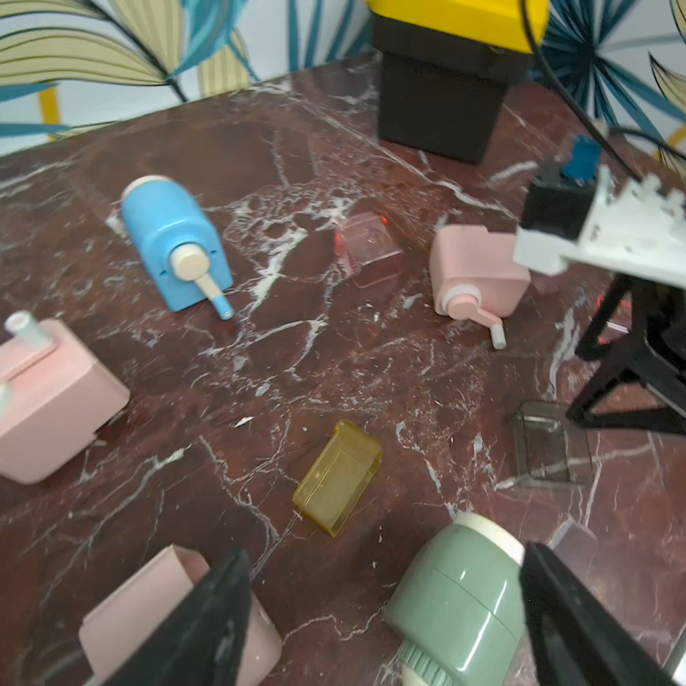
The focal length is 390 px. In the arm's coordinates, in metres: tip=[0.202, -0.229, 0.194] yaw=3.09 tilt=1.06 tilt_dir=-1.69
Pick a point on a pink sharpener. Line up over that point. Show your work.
Pink sharpener: at (15, 413)
Going straight down, the gripper lands at: (348, 594)
Error right in the picture: about -0.199 m
Error up in the picture: about 0.079 m
Picture right, in the arm's axes = (cos(yaw), sin(yaw)) = (cos(3.09), sin(3.09)) = (-0.999, 0.052)
Picture up, in the arm's axes = (-sin(yaw), cos(yaw)) = (-0.052, -0.999)
Move = error right * picture right + error up * picture up = -0.199 * (-0.999, 0.052) + 0.079 * (-0.052, -0.999) = (0.195, -0.089) m
Target = tip + move = (0.202, -0.229) + (0.195, -0.089) = (0.397, -0.318) m
Distance to move = sqrt(0.195^2 + (-0.089)^2) = 0.214 m
Lined up before the move (within 0.02 m)? 0.214 >= 0.02, so no
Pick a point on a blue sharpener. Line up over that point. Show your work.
Blue sharpener: at (167, 222)
Going straight down, the gripper lands at: (348, 594)
Error right in the picture: about -0.148 m
Error up in the picture: about 0.212 m
Picture right, in the arm's axes = (cos(yaw), sin(yaw)) = (cos(3.09), sin(3.09)) = (-0.999, 0.052)
Picture up, in the arm's axes = (-sin(yaw), cos(yaw)) = (-0.052, -0.999)
Move = error right * picture right + error up * picture up = -0.148 * (-0.999, 0.052) + 0.212 * (-0.052, -0.999) = (0.137, -0.219) m
Target = tip + move = (0.202, -0.229) + (0.137, -0.219) = (0.339, -0.448) m
Distance to move = sqrt(0.137^2 + (-0.219)^2) = 0.258 m
Lined up before the move (within 0.02 m)? 0.258 >= 0.02, so no
